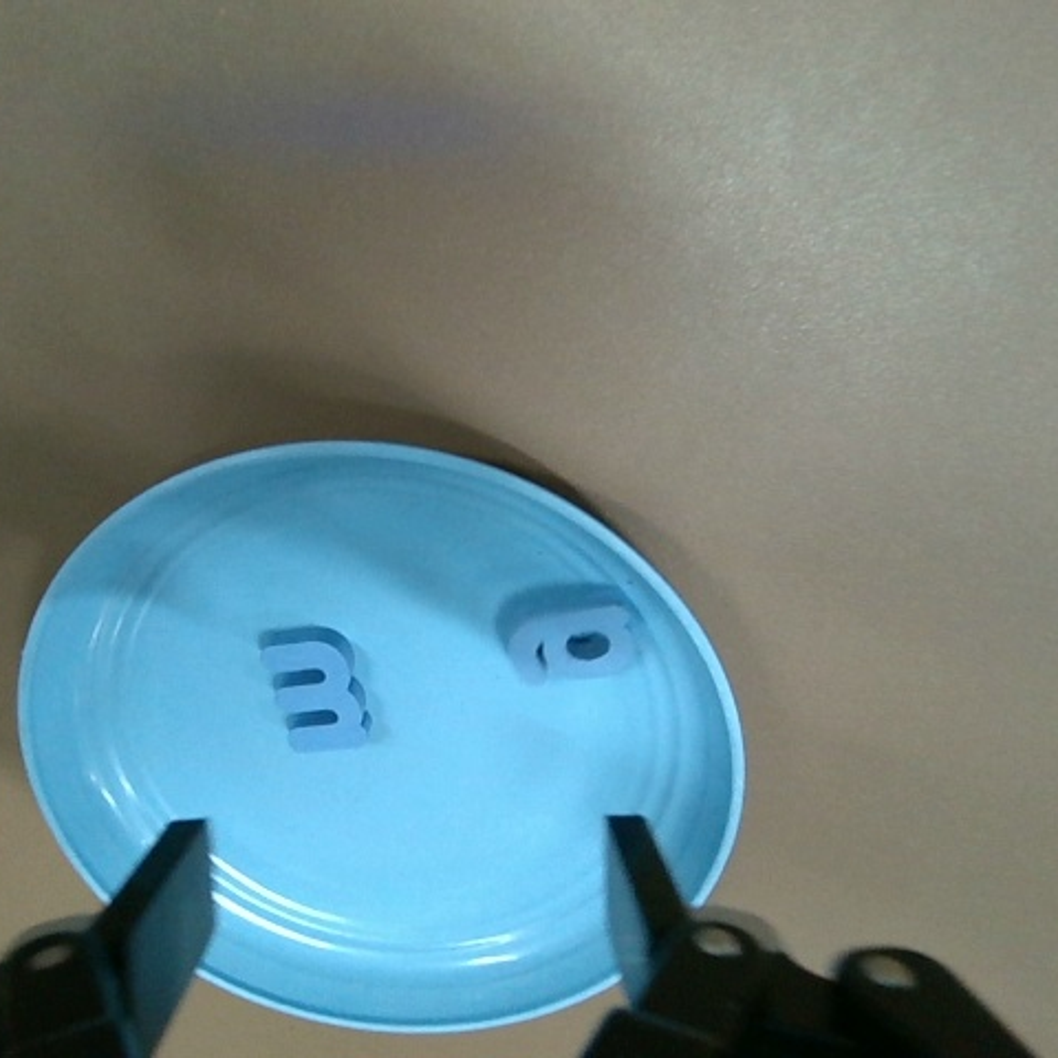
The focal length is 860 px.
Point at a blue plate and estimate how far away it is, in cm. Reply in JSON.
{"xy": [408, 865], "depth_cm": 26.3}
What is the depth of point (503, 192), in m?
0.187
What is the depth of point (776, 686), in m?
0.231
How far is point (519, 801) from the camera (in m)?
0.250
